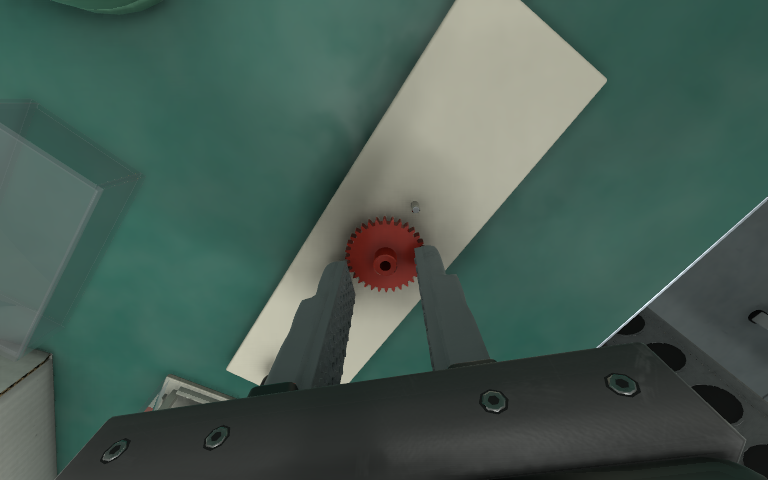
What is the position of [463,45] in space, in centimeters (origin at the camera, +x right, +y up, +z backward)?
(3.4, 8.3, -13.6)

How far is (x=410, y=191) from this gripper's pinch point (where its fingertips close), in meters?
0.04

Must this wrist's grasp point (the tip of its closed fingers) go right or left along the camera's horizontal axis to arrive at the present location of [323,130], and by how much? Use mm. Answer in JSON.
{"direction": "left", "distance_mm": 30}

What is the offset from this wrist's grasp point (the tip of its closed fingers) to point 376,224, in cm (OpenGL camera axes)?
(-0.4, 2.3, -0.6)

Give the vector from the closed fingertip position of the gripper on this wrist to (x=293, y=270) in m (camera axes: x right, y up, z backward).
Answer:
(-0.052, -0.002, -0.030)

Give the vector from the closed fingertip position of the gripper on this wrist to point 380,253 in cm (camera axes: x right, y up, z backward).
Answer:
(-0.2, 0.9, -0.5)

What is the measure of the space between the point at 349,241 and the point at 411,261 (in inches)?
1.33

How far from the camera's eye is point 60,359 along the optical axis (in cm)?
22.2

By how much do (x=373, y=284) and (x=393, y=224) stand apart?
0.04m

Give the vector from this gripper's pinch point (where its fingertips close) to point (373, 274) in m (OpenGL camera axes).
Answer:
(-0.006, -0.003, -0.017)

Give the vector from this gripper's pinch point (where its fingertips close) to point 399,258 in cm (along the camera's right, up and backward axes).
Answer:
(0.8, 0.6, -1.3)

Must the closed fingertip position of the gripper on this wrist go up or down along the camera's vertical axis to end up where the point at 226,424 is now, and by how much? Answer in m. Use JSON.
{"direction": "down", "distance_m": 0.020}

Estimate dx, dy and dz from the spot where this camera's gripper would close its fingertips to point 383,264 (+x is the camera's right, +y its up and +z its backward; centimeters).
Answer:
(0.0, 0.3, -1.2)

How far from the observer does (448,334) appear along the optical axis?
0.09m

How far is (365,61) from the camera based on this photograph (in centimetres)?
14.6

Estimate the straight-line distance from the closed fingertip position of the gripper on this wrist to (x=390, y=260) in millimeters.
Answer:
7

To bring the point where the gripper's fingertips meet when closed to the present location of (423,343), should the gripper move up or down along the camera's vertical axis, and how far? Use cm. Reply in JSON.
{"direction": "down", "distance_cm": 5.4}

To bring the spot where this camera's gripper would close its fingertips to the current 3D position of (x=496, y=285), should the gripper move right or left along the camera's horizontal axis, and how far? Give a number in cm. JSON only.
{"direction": "right", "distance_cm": 6.8}

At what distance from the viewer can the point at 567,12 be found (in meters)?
0.14

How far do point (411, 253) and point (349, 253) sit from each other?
32 millimetres
